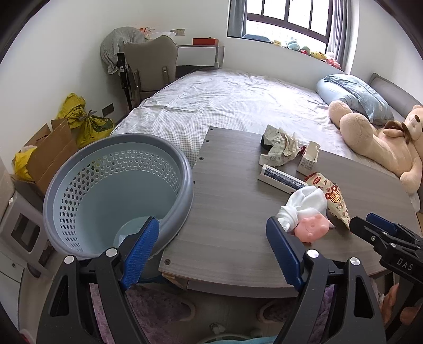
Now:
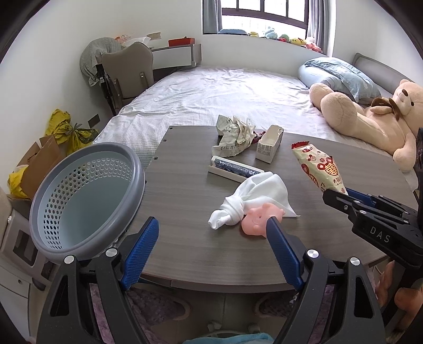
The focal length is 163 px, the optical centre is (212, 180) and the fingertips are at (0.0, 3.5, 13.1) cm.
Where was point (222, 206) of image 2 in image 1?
[280, 214]
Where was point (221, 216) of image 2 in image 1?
[284, 224]
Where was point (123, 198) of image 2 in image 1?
[176, 198]
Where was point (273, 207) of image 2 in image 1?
[323, 218]
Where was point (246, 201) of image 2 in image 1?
[299, 211]
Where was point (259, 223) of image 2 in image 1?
[312, 231]
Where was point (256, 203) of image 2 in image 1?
[307, 214]
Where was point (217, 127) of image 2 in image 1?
[265, 136]
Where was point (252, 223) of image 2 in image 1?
[306, 231]
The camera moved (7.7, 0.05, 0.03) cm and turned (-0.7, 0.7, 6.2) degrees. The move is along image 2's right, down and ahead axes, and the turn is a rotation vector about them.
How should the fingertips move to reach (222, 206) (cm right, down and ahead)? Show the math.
Same point in image 1: (280, 214)
Lens distortion: too large to triangulate
Estimated depth ≈ 19.3 cm
Right of the camera = (x - centre x) × depth / focal length = (222 - 212) × 19.3 / 163 = 1.2 cm
Down from the camera = (y - centre y) × depth / focal length = (206 - 180) × 19.3 / 163 = 3.1 cm
From the fingertips = (right, down, depth) - fingertips = (1.2, 3.1, 19.3) - (0.0, 3.5, 13.1) = (1.2, -0.4, 6.2) cm
Between the fingers? no
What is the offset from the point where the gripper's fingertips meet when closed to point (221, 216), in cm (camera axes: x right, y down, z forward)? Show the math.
Same point in image 1: (284, 224)
Lens distortion: too large to triangulate
Estimated depth ≈ 17.4 cm
Right of the camera = (x - centre x) × depth / focal length = (221 - 212) × 17.4 / 163 = 1.0 cm
Down from the camera = (y - centre y) × depth / focal length = (216 - 180) × 17.4 / 163 = 3.8 cm
From the fingertips = (right, down, depth) - fingertips = (1.0, 3.8, 17.4) - (0.0, 3.5, 13.1) = (1.0, 0.3, 4.3) cm
Between the fingers? no
